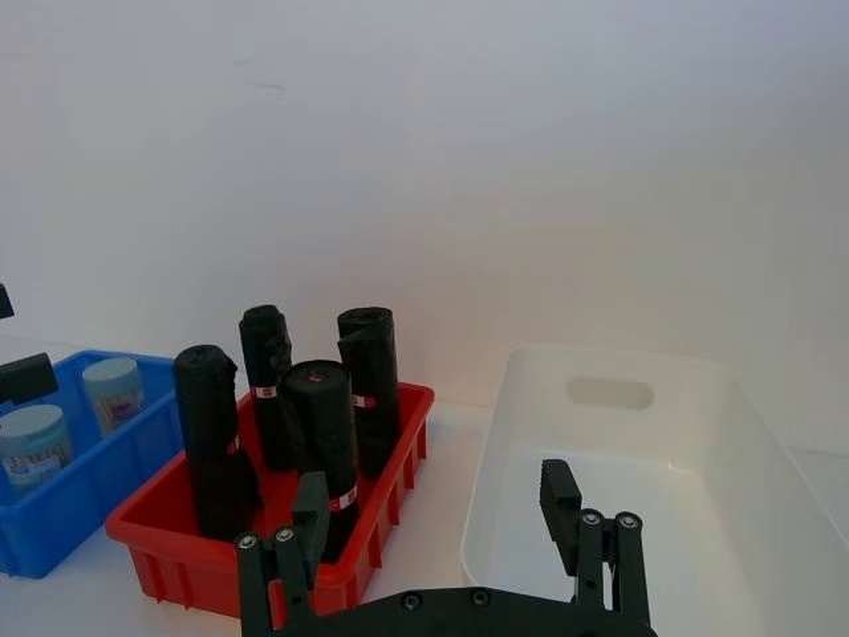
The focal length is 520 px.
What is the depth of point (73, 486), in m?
0.405
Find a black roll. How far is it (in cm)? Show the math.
Location: (226, 487)
Edge pixels: (185, 448), (237, 439)
Size in pixels = √((237 − 185)² + (448 − 439)²) = 53 px
Actual size ≈ 3.7 cm
Distance from the camera = focal length × actual size ÷ size in pixels = 520 × 3.7 ÷ 53 = 36.3 cm
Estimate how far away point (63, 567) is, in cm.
40.0
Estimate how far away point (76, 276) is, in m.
0.716
